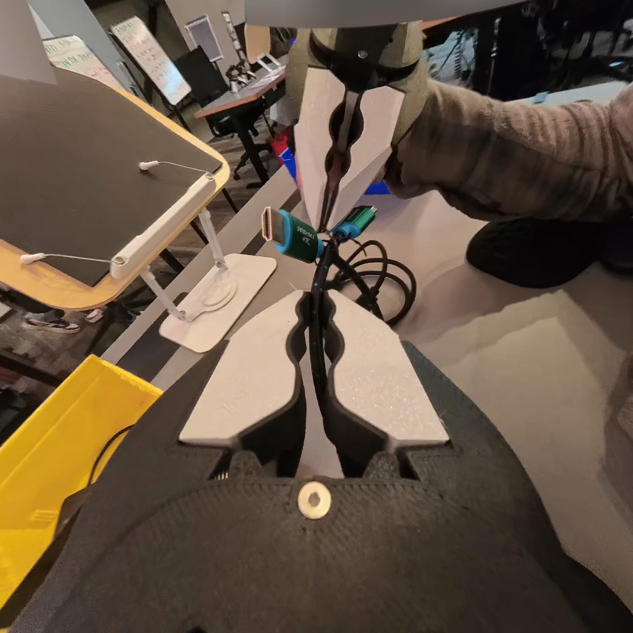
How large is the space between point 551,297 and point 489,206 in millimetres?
126

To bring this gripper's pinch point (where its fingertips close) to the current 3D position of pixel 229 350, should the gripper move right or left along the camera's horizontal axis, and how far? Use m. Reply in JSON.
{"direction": "left", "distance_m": 0.029}

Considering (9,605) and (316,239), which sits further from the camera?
(9,605)

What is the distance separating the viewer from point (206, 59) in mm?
2595

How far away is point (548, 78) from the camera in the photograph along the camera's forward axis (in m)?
2.03

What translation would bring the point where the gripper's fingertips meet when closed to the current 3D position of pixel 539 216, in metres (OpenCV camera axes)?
(0.256, -0.105, 0.163)

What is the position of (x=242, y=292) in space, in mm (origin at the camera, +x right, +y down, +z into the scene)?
(-137, -44, 493)

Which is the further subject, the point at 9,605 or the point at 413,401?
the point at 9,605

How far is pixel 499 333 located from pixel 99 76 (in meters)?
1.75

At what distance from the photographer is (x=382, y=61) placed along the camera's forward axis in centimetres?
16.3

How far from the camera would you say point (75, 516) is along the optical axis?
242mm

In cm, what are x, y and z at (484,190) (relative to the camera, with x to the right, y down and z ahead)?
(17.9, -13.3, 28.2)

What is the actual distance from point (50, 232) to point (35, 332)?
301.4cm

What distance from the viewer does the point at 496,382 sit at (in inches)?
10.63

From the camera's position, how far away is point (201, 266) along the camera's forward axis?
61.4 cm

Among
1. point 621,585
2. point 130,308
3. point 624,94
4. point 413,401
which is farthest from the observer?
point 130,308

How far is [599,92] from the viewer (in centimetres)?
51.5

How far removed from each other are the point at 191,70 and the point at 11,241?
10.628ft

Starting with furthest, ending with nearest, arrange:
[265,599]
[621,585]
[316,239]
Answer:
[621,585] → [316,239] → [265,599]

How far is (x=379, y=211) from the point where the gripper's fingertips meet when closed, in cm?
43.9

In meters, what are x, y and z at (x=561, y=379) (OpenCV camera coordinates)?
(0.234, 0.060, 0.253)

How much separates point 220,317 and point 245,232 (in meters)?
0.26

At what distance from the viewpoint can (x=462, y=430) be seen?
0.213 ft

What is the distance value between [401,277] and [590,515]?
296 millimetres

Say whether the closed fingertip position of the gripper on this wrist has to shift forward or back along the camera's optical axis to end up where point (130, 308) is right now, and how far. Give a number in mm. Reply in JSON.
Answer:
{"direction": "forward", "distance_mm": 1609}

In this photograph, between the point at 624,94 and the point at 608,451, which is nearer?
the point at 608,451

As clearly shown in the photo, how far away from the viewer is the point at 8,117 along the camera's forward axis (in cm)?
34.9
